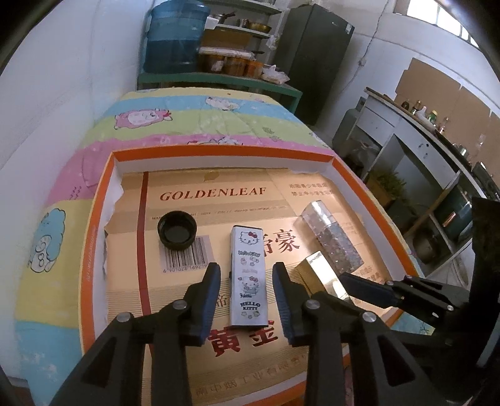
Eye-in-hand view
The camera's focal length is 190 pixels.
The range from the camera to the black round cap is 14.2 cm.
The distance between the camera and the orange-rimmed shallow box comes out to 10.3 cm.
Comparing the white Hello Kitty case with the pastel cartoon quilt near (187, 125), the object at greater depth is the pastel cartoon quilt.
